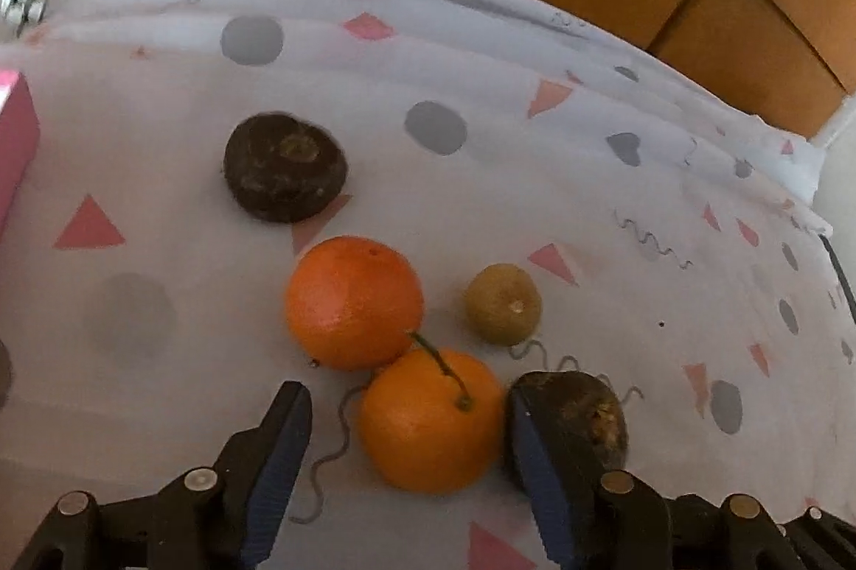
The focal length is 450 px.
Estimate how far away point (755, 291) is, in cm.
25.3
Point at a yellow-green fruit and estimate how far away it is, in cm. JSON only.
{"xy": [502, 304], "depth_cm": 14.7}
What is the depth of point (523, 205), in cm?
20.5
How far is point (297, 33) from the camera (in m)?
0.189
